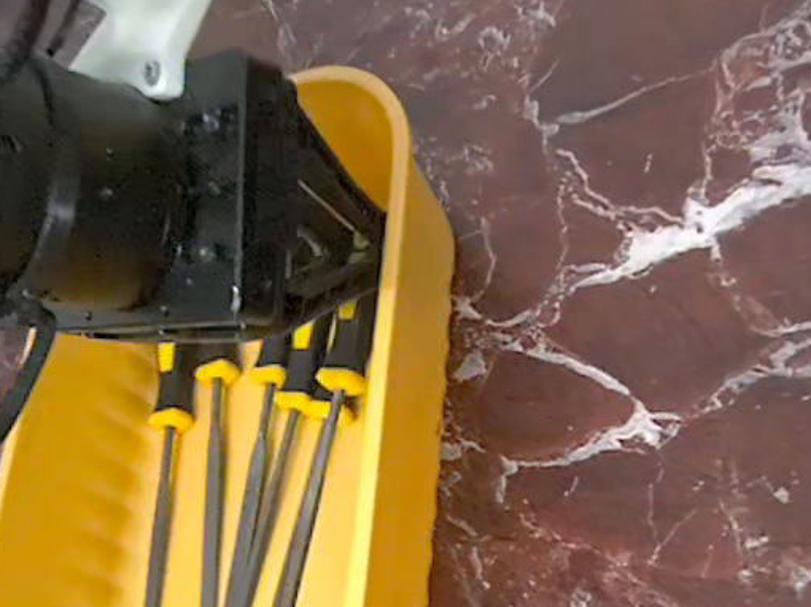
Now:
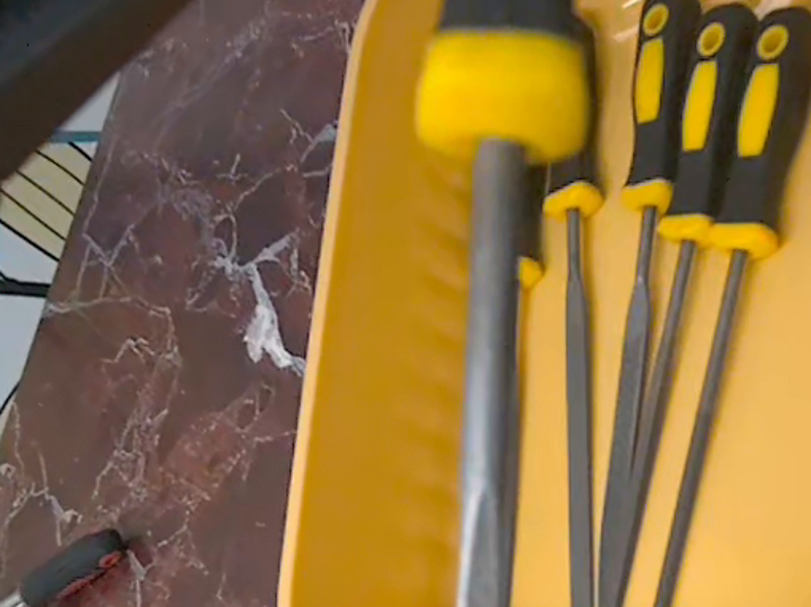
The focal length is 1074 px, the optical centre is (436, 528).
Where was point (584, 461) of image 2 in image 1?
[214, 559]
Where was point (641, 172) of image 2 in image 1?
[266, 358]
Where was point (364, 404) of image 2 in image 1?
[43, 507]
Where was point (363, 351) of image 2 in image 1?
[46, 467]
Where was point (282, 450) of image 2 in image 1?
out of view
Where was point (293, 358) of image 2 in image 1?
out of view
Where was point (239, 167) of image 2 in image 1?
out of view
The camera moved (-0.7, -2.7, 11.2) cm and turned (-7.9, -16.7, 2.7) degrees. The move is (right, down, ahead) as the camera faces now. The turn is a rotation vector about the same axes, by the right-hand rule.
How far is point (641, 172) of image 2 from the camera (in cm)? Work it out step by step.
Same point in image 1: (266, 358)
Lens distortion: small, but non-square pixels can throw off triangulation
Depth by eye ~ 30.8 cm
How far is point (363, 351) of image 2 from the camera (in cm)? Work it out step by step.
Same point in image 1: (46, 467)
Lens distortion: small, but non-square pixels can throw off triangulation
Depth by eye ~ 32.2 cm
